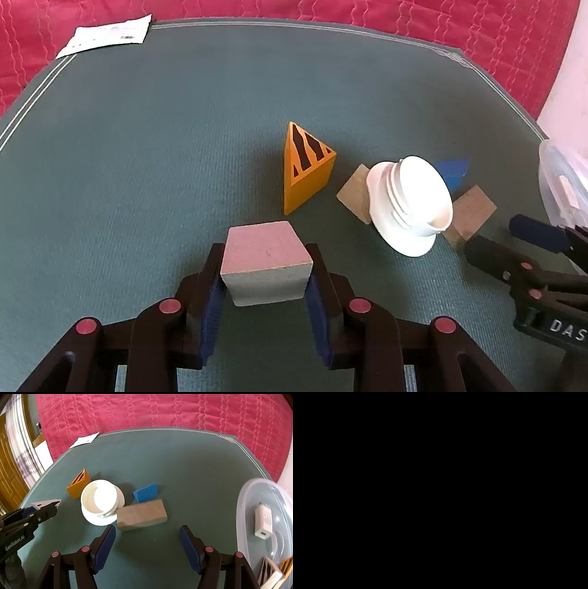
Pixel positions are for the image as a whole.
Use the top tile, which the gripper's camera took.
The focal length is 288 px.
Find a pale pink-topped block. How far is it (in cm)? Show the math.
Location: (263, 268)
Edges: (220, 269), (311, 258)
Size in pixels = sqrt((311 - 220)^2 + (269 - 258)^2) = 92 px
Actual size ≈ 3.1 cm
Depth = focal length * actual size / size in pixels = 288 * 3.1 / 92 = 9.7 cm
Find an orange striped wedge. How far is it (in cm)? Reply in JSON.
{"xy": [305, 172], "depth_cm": 15.7}
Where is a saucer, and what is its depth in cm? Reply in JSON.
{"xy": [395, 230], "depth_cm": 14.7}
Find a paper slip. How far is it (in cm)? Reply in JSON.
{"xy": [108, 40], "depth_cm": 34.7}
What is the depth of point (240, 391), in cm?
10.3
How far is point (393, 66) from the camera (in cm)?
35.3
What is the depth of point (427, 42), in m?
0.48
